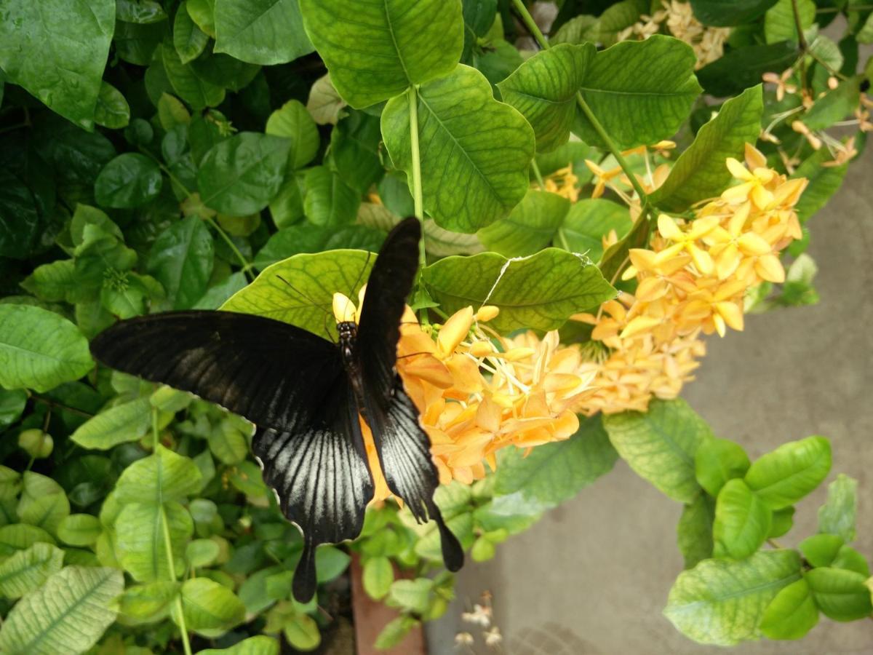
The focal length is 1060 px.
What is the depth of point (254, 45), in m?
0.305
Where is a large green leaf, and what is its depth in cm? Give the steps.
Pixel: (519, 287)
Edge pixels: (425, 283), (614, 290)
Size in the image = √((614 − 425)² + (290 − 283)²) = 189 px
Physical size ≈ 4.9 cm
Depth = focal length × physical size / size in the image = 1060 × 4.9 / 189 = 27.5 cm
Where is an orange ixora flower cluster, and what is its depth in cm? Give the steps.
Pixel: (691, 287)
Edge pixels: (586, 412), (783, 176)
Size in the image = √((783 − 586)² + (412 − 176)²) = 307 px
Physical size ≈ 9.3 cm
Depth = focal length × physical size / size in the image = 1060 × 9.3 / 307 = 32.1 cm
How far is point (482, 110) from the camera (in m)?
0.279
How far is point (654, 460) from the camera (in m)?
0.453
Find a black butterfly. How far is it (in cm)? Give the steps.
Pixel: (305, 402)
Edge pixels: (135, 318), (463, 551)
Size in the image = √((463 − 135)² + (551 − 318)²) = 402 px
Physical size ≈ 10.1 cm
Depth = focal length × physical size / size in the image = 1060 × 10.1 / 402 = 26.6 cm
